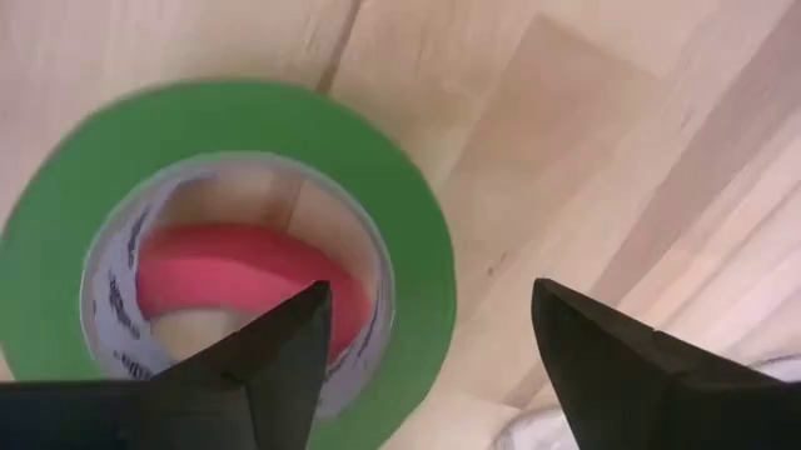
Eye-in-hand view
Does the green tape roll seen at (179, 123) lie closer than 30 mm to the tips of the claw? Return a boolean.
False

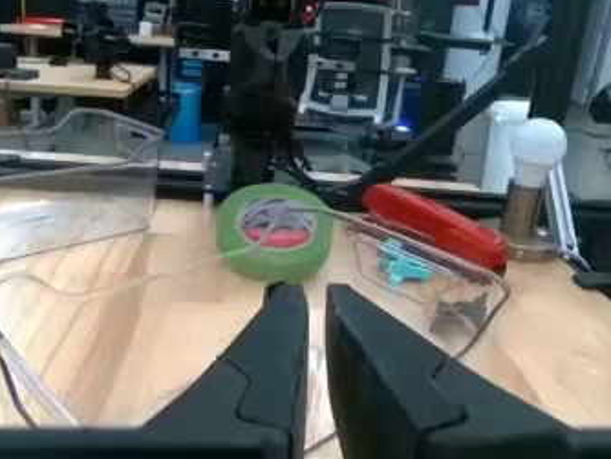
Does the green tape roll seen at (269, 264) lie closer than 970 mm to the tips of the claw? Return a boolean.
True

